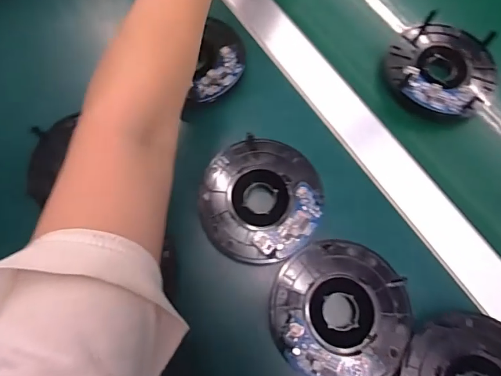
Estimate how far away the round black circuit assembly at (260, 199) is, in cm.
32.9
